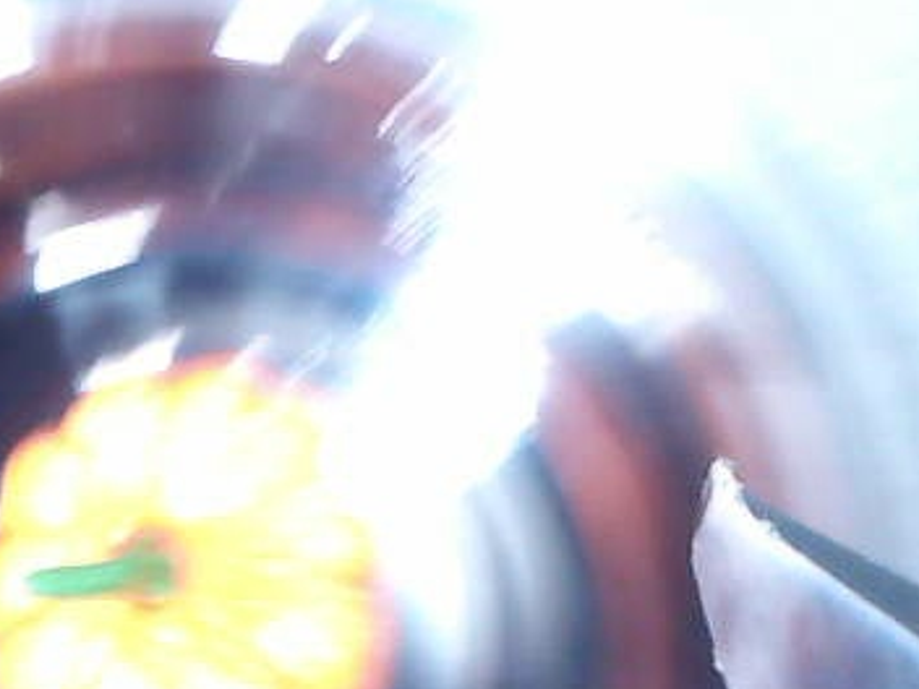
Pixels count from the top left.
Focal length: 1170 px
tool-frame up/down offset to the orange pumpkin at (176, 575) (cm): 5 down
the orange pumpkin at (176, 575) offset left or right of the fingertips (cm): 2 left
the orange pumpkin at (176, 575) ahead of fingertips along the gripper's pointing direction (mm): 55
